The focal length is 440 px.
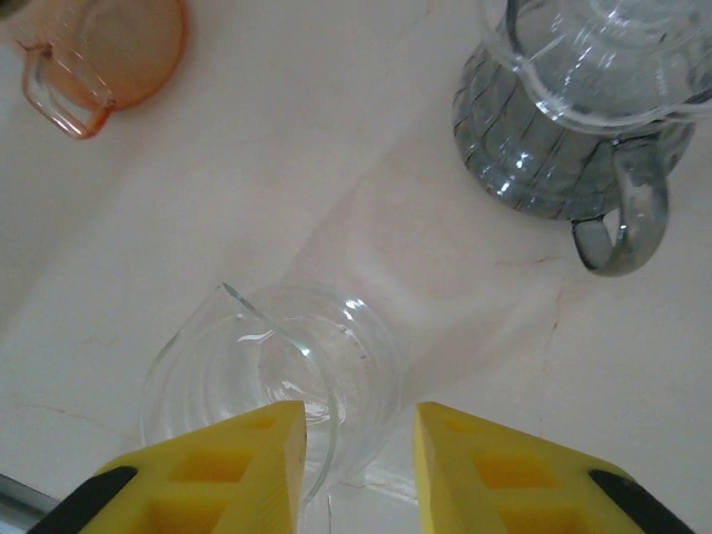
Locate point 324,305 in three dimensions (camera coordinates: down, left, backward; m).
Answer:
(0.022, 0.017, -0.251)

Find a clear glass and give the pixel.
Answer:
(278, 367)

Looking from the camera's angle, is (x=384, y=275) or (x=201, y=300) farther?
(x=201, y=300)

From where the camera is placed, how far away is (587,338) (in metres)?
0.221

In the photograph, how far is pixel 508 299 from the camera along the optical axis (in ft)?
0.757

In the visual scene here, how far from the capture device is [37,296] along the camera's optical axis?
293 millimetres

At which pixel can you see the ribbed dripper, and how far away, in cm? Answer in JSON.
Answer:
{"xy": [567, 122], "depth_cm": 14.0}

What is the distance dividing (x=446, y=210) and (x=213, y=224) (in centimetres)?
14.1

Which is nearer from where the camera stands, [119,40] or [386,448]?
[386,448]

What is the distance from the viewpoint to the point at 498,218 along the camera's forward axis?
235mm

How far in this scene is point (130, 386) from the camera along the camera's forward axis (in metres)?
0.274

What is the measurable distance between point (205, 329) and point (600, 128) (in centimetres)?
22.7

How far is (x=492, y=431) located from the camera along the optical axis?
77 mm

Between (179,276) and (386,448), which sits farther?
(179,276)

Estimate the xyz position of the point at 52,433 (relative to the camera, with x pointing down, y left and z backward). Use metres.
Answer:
(0.109, 0.197, -0.283)

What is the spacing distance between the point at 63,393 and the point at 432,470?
0.295 m

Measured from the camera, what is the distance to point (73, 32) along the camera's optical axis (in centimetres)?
29.5

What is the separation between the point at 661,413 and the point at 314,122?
24.0 centimetres

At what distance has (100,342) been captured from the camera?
0.920 feet
